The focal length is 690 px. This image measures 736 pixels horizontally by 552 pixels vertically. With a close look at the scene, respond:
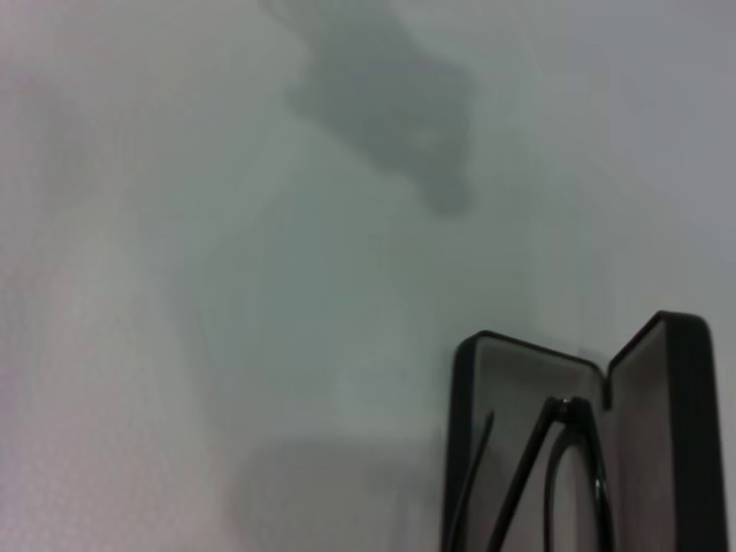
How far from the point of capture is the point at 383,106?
1.029ft

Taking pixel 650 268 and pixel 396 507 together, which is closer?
pixel 396 507

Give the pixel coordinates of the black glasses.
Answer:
(552, 476)

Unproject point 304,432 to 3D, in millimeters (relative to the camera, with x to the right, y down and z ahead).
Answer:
(-26, 56, 251)

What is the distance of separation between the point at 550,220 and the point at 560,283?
0.03 m

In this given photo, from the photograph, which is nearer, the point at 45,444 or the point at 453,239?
the point at 45,444

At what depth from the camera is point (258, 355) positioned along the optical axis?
0.825 ft

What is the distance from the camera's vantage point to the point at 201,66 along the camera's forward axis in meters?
0.28

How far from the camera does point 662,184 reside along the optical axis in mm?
387

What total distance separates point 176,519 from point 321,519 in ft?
0.16

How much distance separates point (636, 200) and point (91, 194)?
10.60 inches

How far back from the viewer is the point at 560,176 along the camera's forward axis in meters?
0.35

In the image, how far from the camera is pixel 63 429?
21.6 cm

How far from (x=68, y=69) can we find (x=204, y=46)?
2.15 inches

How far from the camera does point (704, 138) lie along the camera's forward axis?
1.379 ft

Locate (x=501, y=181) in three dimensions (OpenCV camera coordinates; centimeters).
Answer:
(6.0, -4.6, 33.0)

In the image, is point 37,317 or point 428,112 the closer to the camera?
point 37,317

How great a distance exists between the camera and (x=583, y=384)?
0.950 ft
